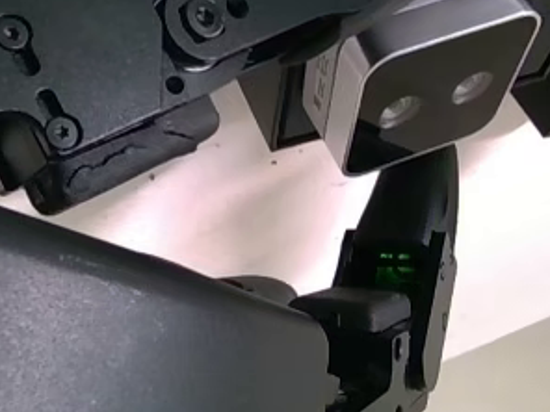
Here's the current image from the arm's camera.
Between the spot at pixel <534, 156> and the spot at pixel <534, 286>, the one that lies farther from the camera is the spot at pixel <534, 286>.
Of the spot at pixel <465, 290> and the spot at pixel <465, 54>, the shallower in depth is the spot at pixel <465, 54>.
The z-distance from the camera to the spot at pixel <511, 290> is 64.8 centimeters.
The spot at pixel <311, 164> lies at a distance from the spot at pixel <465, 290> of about 33.0 centimeters.
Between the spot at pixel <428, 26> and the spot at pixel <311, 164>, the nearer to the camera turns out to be the spot at pixel <428, 26>.
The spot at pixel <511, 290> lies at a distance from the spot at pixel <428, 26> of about 55.6 centimeters.
